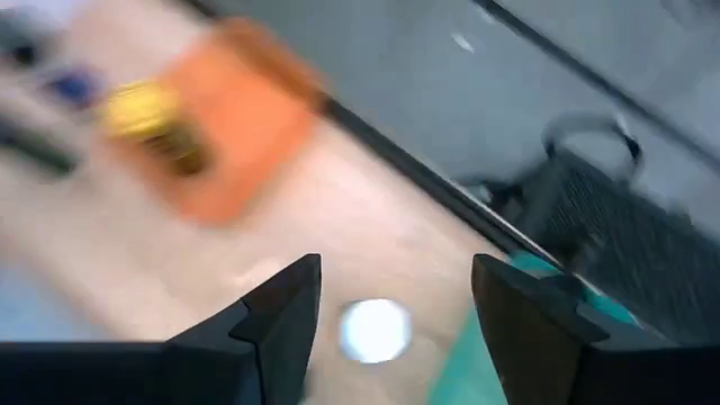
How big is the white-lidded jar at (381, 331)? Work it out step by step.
Actual size: about 5.2 cm
Opposite edges: (341, 331), (411, 331)
Size in the image = 411 - 341 = 70 px
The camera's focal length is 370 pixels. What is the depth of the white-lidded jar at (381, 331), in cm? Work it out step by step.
Distance from the camera = focal length * actual size / size in the image = 370 * 5.2 / 70 = 27.5 cm
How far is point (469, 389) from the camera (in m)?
0.362
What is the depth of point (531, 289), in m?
0.080
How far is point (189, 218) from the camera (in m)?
0.380
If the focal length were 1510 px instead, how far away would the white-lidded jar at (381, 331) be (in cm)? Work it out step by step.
Distance from the camera = focal length * actual size / size in the image = 1510 * 5.2 / 70 = 112.2 cm
